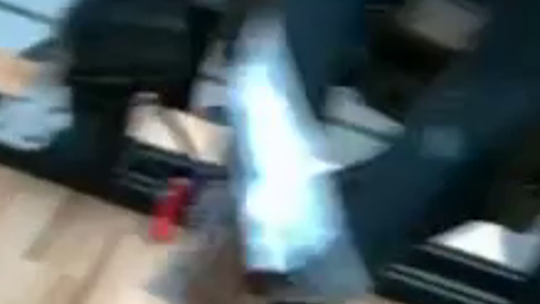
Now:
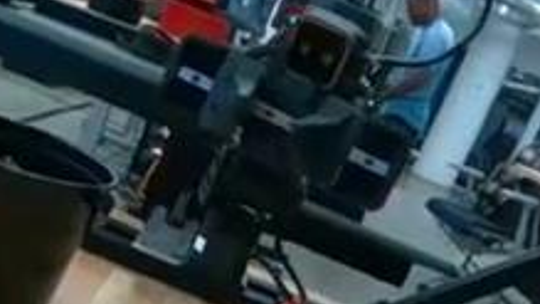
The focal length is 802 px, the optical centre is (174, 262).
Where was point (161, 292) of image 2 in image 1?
[9, 192]
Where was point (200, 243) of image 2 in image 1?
[71, 117]
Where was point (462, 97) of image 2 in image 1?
out of view
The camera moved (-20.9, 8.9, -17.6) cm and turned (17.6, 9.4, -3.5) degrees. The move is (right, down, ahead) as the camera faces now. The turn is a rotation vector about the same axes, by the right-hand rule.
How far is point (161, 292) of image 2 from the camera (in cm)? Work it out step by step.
Same point in image 1: (9, 192)
Lens distortion: small
With the camera's turn undone = (9, 192) rotated by (-17.6, -9.4, 3.5) degrees = (-143, 429)
Shift in x = -143 − 161 = -304 px
Pixels from centre = -143 − 174 = -317 px
Depth = (focal length × move right − pixels from centre × move ahead) / shift = (802 × (-20.9) − (-317) × (-17.6)) / (-304) = (-16761.8 − 5579.2) / (-304) = -22341 / (-304) = 73.5 cm
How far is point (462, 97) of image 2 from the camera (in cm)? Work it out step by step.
Same point in image 1: out of view, so can't triangulate
Depth by eye ≈ 511.2 cm
